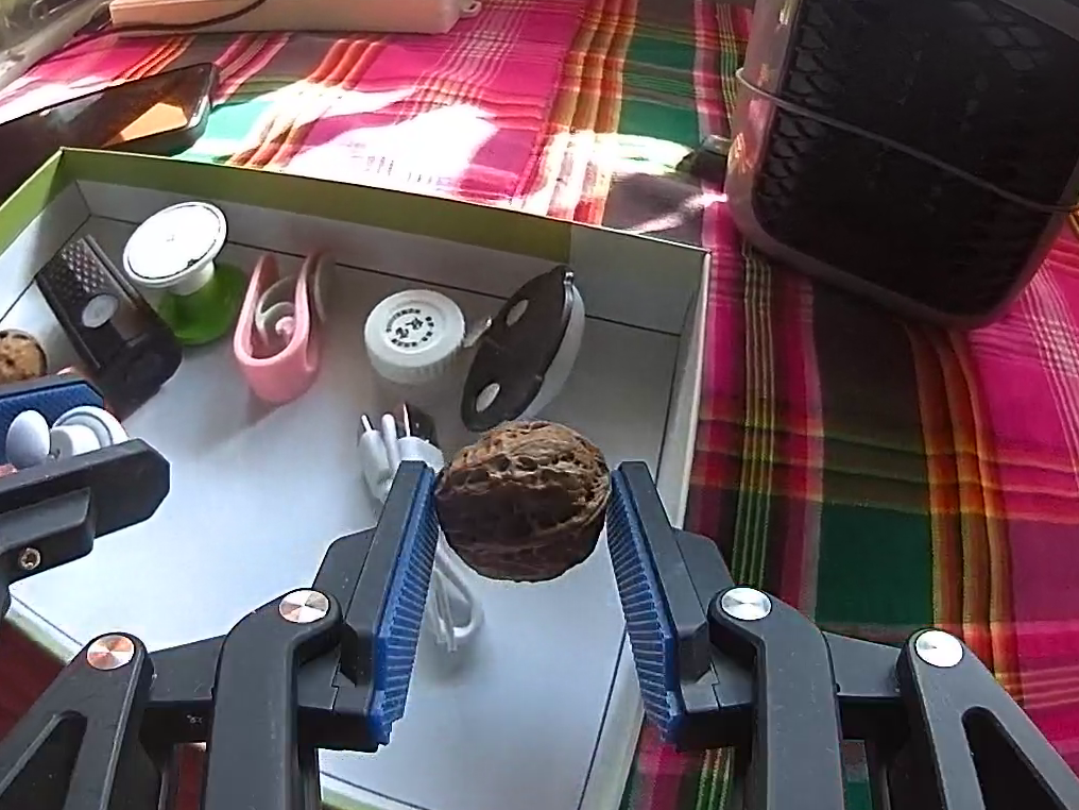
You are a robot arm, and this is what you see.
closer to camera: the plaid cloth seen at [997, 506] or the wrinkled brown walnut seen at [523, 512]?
wrinkled brown walnut
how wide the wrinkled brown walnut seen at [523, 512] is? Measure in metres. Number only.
0.029
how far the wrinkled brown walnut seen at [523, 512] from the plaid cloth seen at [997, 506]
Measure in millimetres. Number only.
154
